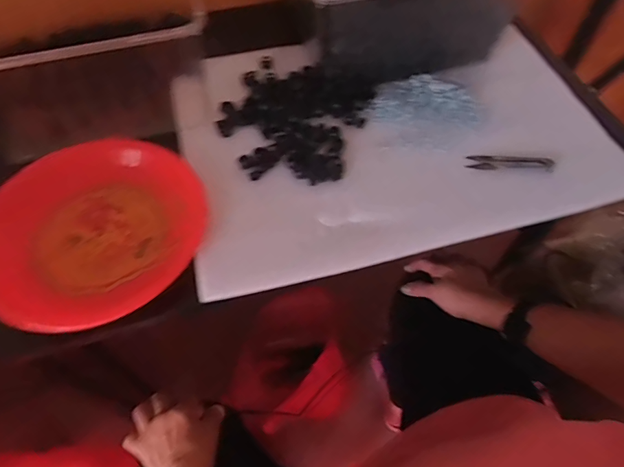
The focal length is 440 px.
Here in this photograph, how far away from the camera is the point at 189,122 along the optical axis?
21.89 inches

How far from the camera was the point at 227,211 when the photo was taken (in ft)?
1.611

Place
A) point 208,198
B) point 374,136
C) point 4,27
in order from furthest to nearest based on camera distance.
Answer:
1. point 4,27
2. point 374,136
3. point 208,198

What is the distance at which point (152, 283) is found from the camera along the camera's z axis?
45.2 cm

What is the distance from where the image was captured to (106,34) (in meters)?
0.676

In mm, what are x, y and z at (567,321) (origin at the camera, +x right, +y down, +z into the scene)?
(296, 101, 496)

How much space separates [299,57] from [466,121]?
253mm

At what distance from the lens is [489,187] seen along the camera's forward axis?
1.673 ft

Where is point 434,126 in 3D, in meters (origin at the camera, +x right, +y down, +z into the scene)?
(0.156, -0.136, 0.556)

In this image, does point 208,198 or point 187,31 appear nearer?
point 187,31

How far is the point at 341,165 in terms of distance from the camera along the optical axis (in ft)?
1.699

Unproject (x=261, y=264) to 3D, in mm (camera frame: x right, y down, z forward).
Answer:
(-53, 32, 466)

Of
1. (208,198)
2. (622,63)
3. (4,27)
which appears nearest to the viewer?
(208,198)

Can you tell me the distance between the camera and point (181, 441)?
1.633ft

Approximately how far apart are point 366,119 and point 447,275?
25.9cm

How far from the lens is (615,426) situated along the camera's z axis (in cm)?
31.4

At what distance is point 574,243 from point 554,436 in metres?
0.434

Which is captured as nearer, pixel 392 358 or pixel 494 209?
pixel 494 209

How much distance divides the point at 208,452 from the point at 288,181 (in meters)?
0.327

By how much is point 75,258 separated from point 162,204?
0.344 ft

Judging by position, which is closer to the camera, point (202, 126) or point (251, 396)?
point (202, 126)

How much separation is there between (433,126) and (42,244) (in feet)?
1.548

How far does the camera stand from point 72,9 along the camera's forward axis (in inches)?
26.15
